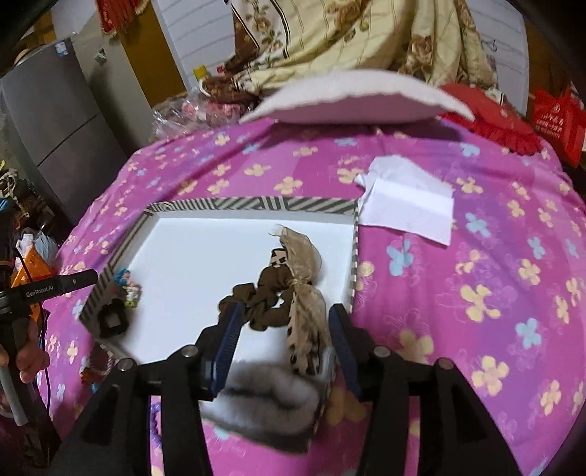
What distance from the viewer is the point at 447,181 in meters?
0.257

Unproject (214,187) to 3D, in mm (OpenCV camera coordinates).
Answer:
(-121, -110, 372)

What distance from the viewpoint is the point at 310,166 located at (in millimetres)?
347

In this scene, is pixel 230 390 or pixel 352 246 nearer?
pixel 230 390

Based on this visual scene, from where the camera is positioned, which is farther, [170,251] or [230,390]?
[170,251]

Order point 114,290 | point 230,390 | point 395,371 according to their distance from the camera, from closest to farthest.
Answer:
point 395,371 < point 230,390 < point 114,290

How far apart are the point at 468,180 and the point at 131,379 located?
42.5cm

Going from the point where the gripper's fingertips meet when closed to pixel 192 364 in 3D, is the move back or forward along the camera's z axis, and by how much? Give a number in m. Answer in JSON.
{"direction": "back", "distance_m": 0.059}

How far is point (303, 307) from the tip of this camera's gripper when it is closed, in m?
0.035

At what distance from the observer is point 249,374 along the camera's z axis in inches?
5.09

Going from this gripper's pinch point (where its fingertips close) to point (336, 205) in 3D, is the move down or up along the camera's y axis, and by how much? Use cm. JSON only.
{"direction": "up", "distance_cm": 8.4}

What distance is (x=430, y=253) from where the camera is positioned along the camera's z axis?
194 mm

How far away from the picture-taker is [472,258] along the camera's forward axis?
0.579 feet

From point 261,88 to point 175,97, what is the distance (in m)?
0.480

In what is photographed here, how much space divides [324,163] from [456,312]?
0.290 m

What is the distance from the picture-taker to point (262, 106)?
349 millimetres

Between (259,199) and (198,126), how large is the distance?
2.247ft

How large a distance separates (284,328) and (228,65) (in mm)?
994

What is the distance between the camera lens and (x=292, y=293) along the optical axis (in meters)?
0.180

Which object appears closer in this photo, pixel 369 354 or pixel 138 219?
pixel 369 354

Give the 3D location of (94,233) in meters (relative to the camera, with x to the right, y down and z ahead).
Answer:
(-0.497, -0.045, 0.436)

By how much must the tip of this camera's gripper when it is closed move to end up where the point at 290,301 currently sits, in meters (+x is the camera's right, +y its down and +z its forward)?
(0.005, 0.006, 0.051)

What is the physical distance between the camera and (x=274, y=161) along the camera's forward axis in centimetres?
38.1

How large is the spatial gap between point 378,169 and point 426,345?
0.235 m

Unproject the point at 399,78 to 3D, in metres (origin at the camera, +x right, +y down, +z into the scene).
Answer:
(0.212, -0.311, 0.276)

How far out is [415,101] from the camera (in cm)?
26.4

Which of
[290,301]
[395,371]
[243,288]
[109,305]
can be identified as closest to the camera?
[395,371]
